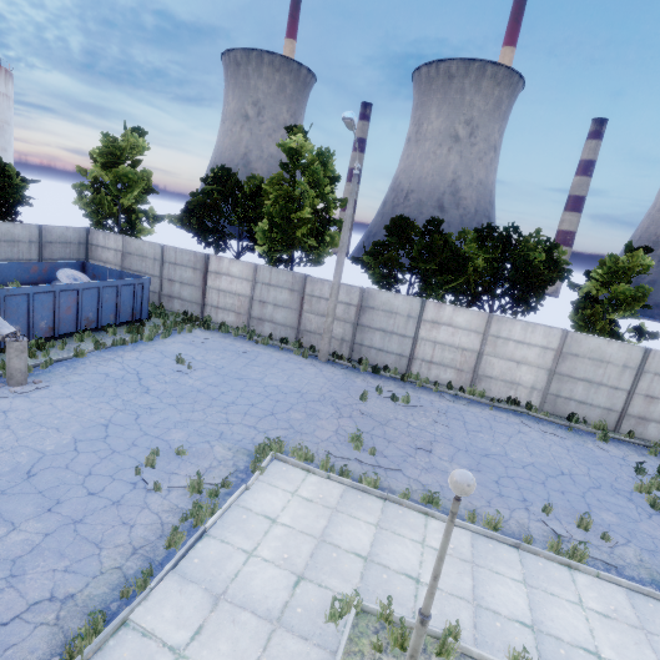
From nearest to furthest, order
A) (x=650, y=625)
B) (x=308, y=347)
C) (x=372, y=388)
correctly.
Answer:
(x=650, y=625) → (x=372, y=388) → (x=308, y=347)

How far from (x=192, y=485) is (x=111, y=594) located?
100 inches

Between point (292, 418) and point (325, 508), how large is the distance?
417 centimetres

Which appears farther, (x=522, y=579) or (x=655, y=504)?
(x=655, y=504)

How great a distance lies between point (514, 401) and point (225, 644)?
606 inches

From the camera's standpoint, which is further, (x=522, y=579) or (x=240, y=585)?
(x=522, y=579)

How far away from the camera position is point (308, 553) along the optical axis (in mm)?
7755

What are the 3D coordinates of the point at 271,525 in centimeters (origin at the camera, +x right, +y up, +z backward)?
(-121, -402, -826)

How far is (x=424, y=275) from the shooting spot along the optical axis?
2152cm

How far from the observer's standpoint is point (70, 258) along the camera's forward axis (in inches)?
903

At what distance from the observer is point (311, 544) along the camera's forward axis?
797 cm

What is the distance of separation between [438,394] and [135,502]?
12.7 m

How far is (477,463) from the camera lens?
12.3 metres

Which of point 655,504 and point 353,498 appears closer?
point 353,498

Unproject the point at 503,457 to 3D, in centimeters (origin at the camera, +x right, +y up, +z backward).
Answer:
(554, -406, -1297)

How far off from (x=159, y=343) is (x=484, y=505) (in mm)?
13996

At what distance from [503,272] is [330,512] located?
1947 centimetres

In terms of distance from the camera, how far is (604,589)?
8282mm

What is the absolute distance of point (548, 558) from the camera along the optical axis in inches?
346

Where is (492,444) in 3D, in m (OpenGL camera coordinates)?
(5.47, -3.87, -13.69)

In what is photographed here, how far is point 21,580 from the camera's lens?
20.3 feet

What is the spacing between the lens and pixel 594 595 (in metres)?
8.08

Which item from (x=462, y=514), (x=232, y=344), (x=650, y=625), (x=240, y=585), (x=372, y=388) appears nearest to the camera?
(x=240, y=585)
